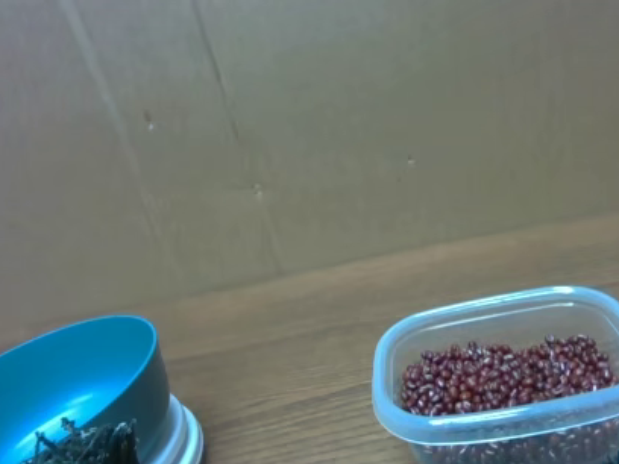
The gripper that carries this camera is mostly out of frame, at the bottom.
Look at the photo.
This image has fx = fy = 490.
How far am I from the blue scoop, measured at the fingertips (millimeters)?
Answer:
About 384 millimeters.
